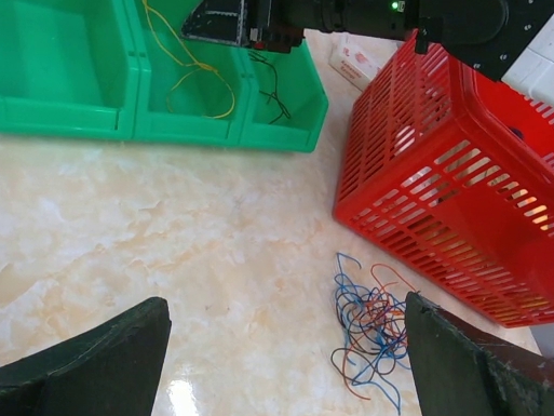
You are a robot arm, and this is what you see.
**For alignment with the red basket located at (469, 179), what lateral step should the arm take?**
19.1 cm right

